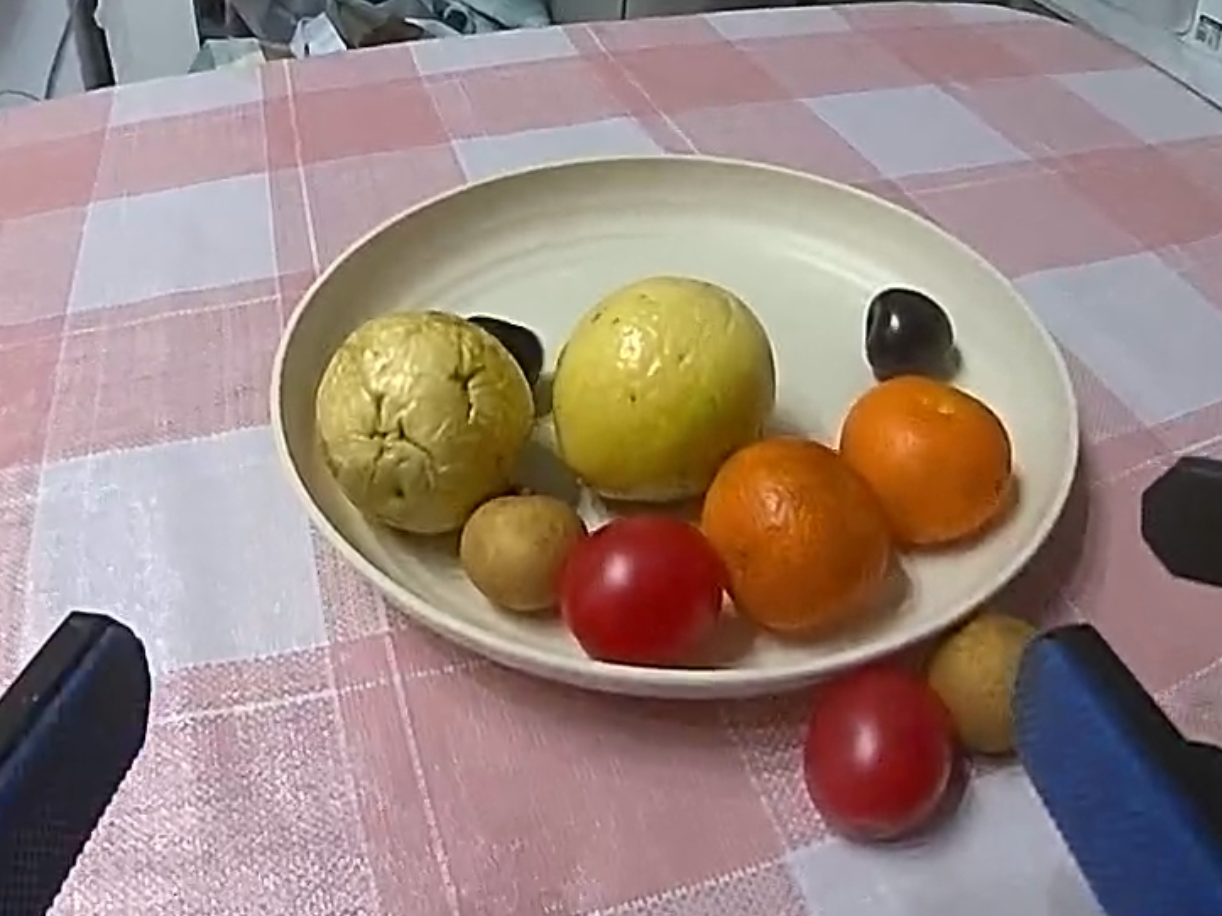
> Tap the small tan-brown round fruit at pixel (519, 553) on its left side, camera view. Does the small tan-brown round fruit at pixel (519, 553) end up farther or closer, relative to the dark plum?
closer
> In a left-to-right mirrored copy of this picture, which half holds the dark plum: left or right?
left
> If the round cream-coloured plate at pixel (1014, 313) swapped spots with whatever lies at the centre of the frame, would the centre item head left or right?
right
